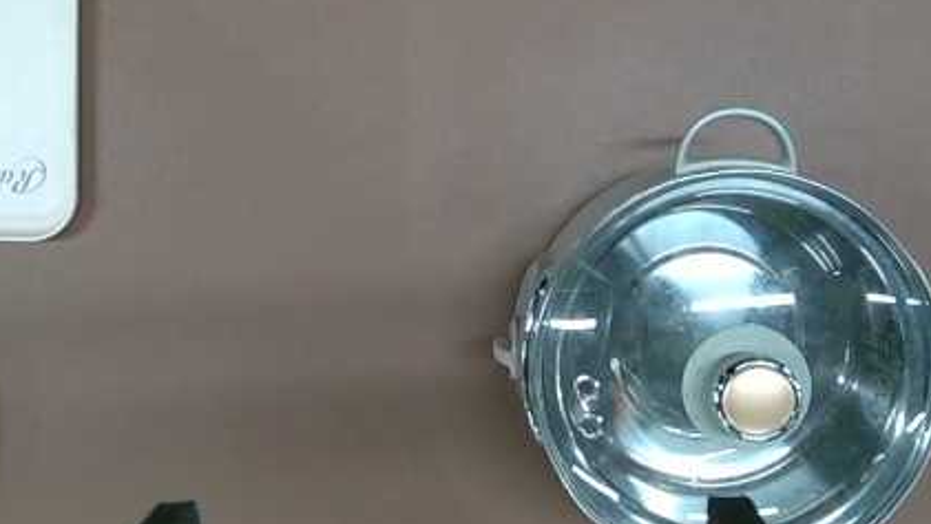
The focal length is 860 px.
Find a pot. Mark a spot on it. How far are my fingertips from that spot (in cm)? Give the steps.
Where the fingertips would meet: pixel (455, 514), depth ≈ 16.4 cm
Pot: pixel (739, 379), depth ≈ 44.5 cm
Forward = object depth − fingertip depth = 44.5 − 16.4 = 28.1 cm
Right of the fingertips ≈ 12.9 cm
Down from the fingertips ≈ 3.2 cm
Straight-line distance = √(forward² + right² + down²) = √(28.1² + 12.9² + 3.2²) = 31.1 cm
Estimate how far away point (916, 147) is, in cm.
61.8
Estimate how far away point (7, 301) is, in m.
0.649
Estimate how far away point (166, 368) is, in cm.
64.5
